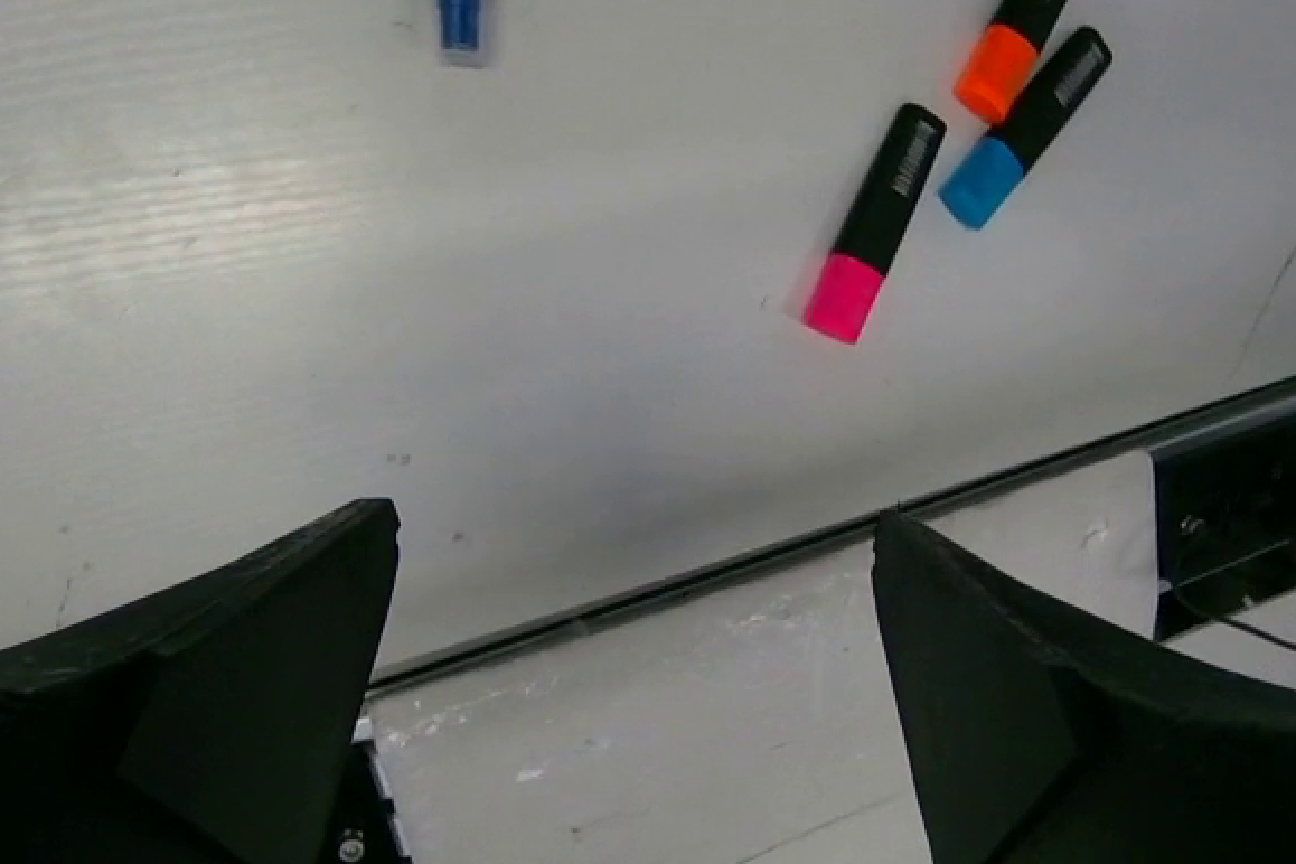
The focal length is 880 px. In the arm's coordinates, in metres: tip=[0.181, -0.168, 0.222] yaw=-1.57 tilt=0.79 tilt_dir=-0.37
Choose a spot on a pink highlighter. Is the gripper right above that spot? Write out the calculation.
Pink highlighter: pixel (876, 222)
Going straight down, the gripper lands at: (469, 386)
Gap right in the image ≈ 0.169 m
Gap up in the image ≈ 0.067 m
Image right, in the arm's axes = (cos(yaw), sin(yaw)) = (cos(-1.57), sin(-1.57)) = (0.001, -1.000)
Image up, in the arm's axes = (-sin(yaw), cos(yaw)) = (1.000, 0.001)
Move = gap right × image right + gap up × image up = 0.169 × (0.001, -1.000) + 0.067 × (1.000, 0.001) = (0.067, -0.169) m
Goal = tip + move = (0.181, -0.168) + (0.067, -0.169) = (0.248, -0.337) m
Length of the move = √(0.067² + (-0.169)²) = 0.182 m
Lined up (within 0.02 m)? 0.182 ≥ 0.02, so no
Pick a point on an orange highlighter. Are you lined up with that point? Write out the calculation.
Orange highlighter: pixel (1010, 48)
Going straight down, the gripper lands at: (469, 386)
Gap right in the image ≈ 0.229 m
Gap up in the image ≈ 0.142 m
Image right, in the arm's axes = (cos(yaw), sin(yaw)) = (cos(-1.57), sin(-1.57)) = (0.001, -1.000)
Image up, in the arm's axes = (-sin(yaw), cos(yaw)) = (1.000, 0.001)
Move = gap right × image right + gap up × image up = 0.229 × (0.001, -1.000) + 0.142 × (1.000, 0.001) = (0.142, -0.229) m
Goal = tip + move = (0.181, -0.168) + (0.142, -0.229) = (0.323, -0.397) m
Length of the move = √(0.142² + (-0.229)²) = 0.269 m
Lined up (within 0.02 m)? 0.269 ≥ 0.02, so no
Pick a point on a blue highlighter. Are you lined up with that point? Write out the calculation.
Blue highlighter: pixel (1006, 155)
Going straight down, the gripper lands at: (469, 386)
Gap right in the image ≈ 0.232 m
Gap up in the image ≈ 0.098 m
Image right, in the arm's axes = (cos(yaw), sin(yaw)) = (cos(-1.57), sin(-1.57)) = (0.001, -1.000)
Image up, in the arm's axes = (-sin(yaw), cos(yaw)) = (1.000, 0.001)
Move = gap right × image right + gap up × image up = 0.232 × (0.001, -1.000) + 0.098 × (1.000, 0.001) = (0.098, -0.232) m
Goal = tip + move = (0.181, -0.168) + (0.098, -0.232) = (0.279, -0.400) m
Length of the move = √(0.098² + (-0.232)²) = 0.252 m
Lined up (within 0.02 m)? 0.252 ≥ 0.02, so no
